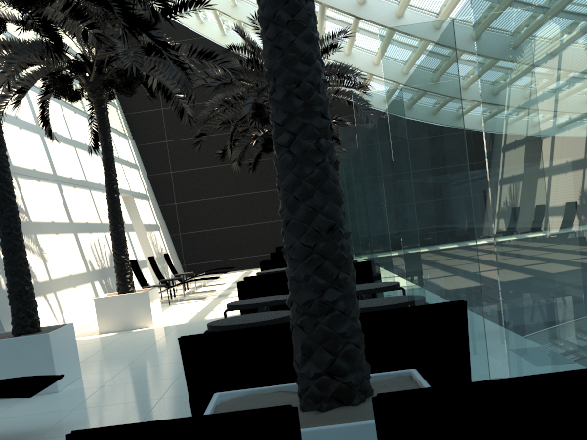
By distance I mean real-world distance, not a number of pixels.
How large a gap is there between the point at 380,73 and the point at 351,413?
24720 mm

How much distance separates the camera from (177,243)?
3408 cm

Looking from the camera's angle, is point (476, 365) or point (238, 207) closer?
point (476, 365)

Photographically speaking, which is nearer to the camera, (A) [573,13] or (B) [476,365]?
(A) [573,13]

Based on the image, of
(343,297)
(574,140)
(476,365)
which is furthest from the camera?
(476,365)

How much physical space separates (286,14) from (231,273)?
28.9 meters

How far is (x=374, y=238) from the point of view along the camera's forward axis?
28.9ft

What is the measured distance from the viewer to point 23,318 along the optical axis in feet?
30.7

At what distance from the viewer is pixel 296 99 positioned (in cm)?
362

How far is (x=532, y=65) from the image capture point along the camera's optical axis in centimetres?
313

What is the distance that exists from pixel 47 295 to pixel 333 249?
1341cm

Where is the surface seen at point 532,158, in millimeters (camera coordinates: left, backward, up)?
(-854, -3127, 213)

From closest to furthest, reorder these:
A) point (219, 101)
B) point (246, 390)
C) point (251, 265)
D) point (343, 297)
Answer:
point (343, 297) → point (246, 390) → point (219, 101) → point (251, 265)

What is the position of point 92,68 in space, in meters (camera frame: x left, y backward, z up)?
(3.52, -15.21, 2.61)

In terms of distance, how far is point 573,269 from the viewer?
3.12m

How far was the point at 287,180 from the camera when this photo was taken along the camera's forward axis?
3635 millimetres

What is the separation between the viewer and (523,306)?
3.12 meters

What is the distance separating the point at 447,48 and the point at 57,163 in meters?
16.2

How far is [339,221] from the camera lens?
3632 millimetres

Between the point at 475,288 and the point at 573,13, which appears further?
the point at 475,288

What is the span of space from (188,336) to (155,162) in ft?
98.1

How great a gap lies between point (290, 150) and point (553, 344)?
132cm

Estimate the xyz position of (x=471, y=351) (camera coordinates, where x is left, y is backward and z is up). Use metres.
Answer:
(-1.25, -5.95, -0.93)
